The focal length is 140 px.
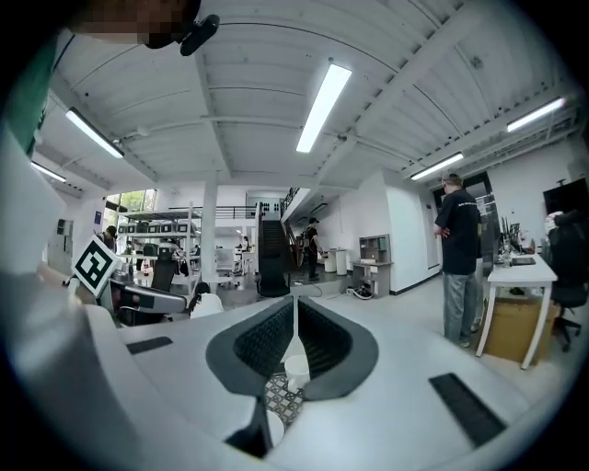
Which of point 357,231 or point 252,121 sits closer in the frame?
point 252,121

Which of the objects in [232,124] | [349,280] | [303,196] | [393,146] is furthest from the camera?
[303,196]

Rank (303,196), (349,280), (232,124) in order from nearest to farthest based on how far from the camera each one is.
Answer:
1. (232,124)
2. (349,280)
3. (303,196)

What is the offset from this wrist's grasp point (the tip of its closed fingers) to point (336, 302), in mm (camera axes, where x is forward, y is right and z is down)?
(2338, 748, 1332)

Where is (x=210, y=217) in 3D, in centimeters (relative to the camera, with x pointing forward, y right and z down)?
(268.4, -187.3, -27.3)

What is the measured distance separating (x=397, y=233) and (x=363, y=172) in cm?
161.4

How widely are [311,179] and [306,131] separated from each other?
6.295 ft

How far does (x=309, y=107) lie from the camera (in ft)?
4.70

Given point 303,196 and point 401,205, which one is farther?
point 303,196

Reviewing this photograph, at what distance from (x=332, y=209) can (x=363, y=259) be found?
2.35m

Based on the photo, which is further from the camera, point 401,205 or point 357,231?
point 357,231

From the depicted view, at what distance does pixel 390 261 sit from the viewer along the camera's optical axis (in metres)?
2.54

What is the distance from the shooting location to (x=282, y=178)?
124.30 inches

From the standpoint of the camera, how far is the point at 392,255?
2.53 m

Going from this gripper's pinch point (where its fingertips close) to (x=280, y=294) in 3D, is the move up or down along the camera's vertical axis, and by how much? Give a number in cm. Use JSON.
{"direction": "down", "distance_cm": 98.9}

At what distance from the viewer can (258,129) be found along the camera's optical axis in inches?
70.43

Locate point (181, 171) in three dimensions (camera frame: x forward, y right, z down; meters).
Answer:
(2.534, -2.698, -1.368)

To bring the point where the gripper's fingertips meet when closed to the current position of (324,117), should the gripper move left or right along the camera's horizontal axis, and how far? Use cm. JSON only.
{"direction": "right", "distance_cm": 28.6}

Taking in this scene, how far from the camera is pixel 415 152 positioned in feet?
6.87

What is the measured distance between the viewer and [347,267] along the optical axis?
395.5cm

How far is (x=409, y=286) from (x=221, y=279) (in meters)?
3.86

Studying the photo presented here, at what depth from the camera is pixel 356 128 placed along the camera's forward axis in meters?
1.68

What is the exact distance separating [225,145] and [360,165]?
8.985 ft

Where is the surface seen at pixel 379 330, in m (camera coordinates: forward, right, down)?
(1.395, 1.046, 1.286)

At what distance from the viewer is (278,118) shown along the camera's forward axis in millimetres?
1610

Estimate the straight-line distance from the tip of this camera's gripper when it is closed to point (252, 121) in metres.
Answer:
2.30

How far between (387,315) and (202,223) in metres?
3.83
